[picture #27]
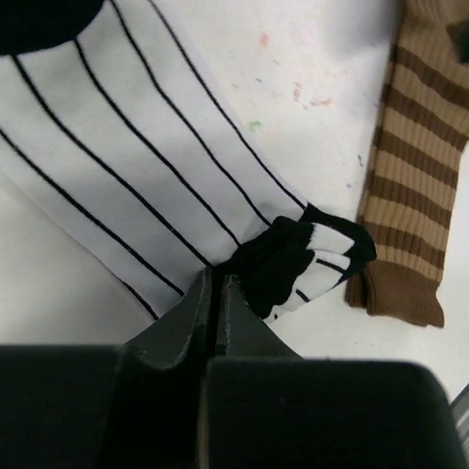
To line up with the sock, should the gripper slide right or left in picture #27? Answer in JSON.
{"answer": "left"}
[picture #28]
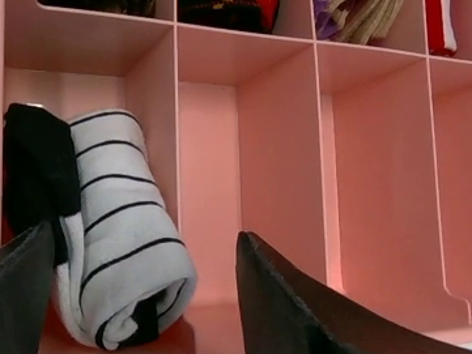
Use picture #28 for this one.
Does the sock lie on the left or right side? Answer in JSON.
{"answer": "left"}
